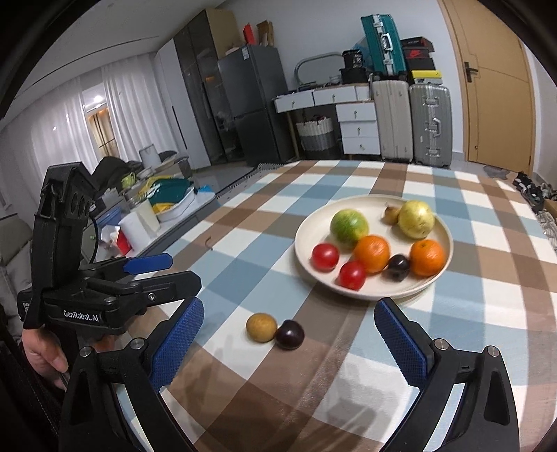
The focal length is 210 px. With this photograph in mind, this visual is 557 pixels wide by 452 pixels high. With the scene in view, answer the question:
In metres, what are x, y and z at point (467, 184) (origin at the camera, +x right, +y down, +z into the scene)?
(0.403, -0.129, 0.343)

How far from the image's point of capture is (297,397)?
0.137m

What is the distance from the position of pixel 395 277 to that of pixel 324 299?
7.8cm

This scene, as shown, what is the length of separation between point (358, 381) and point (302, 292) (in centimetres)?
11.6

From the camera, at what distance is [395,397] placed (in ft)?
0.382

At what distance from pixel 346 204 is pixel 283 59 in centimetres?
256.0

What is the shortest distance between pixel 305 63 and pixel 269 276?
2.493 m

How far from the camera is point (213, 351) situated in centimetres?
18.7

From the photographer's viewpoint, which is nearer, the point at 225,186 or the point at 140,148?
the point at 225,186

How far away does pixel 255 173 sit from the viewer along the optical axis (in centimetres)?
221.4

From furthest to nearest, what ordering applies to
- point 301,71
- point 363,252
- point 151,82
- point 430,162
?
point 151,82 > point 301,71 > point 430,162 > point 363,252

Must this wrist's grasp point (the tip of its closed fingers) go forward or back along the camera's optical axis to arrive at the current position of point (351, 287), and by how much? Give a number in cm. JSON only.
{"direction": "forward", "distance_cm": 6.6}

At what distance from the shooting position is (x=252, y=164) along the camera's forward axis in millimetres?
2461

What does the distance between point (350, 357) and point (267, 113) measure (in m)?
2.273

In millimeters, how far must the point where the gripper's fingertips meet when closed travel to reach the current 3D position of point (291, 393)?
89

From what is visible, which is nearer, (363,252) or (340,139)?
(363,252)

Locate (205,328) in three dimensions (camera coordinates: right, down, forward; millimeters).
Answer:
(-93, 98, 213)

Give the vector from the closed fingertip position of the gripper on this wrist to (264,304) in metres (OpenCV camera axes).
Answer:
(-0.028, 0.033, 0.098)

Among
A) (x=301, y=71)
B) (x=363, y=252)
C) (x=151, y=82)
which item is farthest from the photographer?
(x=151, y=82)

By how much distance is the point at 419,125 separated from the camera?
1.279 metres

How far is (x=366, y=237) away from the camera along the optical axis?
22.2cm

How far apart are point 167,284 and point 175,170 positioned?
1430 millimetres

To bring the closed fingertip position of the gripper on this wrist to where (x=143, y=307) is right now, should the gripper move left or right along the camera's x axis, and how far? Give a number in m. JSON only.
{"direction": "left", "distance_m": 0.092}

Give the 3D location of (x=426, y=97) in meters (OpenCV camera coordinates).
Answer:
(1.053, -1.094, 1.088)

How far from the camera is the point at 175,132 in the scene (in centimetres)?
286.5

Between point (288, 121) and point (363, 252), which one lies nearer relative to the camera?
point (363, 252)

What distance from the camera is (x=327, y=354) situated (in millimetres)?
166
